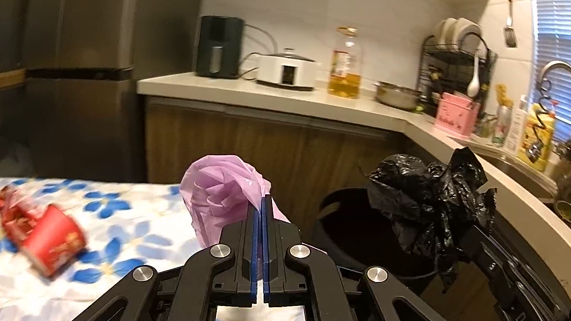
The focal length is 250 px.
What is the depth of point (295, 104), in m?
0.795
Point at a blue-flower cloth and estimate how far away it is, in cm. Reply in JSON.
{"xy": [131, 234], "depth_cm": 32.2}
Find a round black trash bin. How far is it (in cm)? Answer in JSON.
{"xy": [350, 230], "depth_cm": 42.9}
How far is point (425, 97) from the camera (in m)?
1.043
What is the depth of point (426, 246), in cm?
12.7
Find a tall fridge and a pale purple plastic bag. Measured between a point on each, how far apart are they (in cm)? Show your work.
Tall fridge: at (113, 10), depth ≈ 63.9 cm
Pale purple plastic bag: at (219, 185), depth ≈ 13.6 cm
Difference across the image ≈ 66.4 cm
Depth difference = 63.9 - 13.6 = 50.3 cm
Total distance = √(difference across the image² + depth difference²) = √(66.4² + 50.3²) = 83.3 cm
